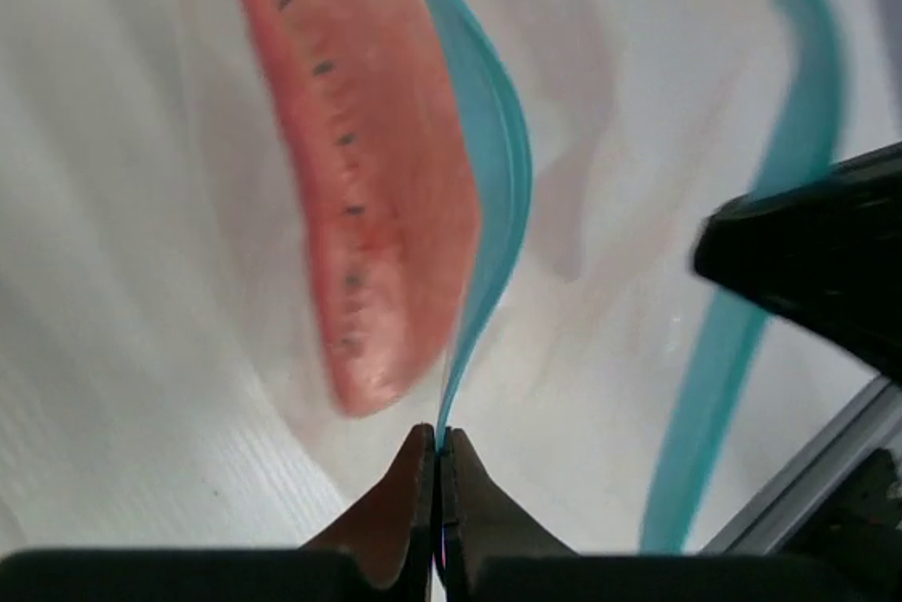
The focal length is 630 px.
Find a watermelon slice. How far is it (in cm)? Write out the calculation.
Position in the image: (346, 39)
Endpoints: (300, 193), (465, 153)
Size in pixels = sqrt((465 - 300)**2 + (193 - 153)**2) = 170 px
Physical size ~ 7.6 cm
Depth = focal length * physical size / size in pixels = 630 * 7.6 / 170 = 28.2 cm
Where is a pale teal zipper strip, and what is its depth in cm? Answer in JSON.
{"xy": [804, 140], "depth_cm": 42.9}
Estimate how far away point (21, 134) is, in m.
0.220
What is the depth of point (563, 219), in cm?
33.6
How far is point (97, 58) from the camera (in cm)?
22.9
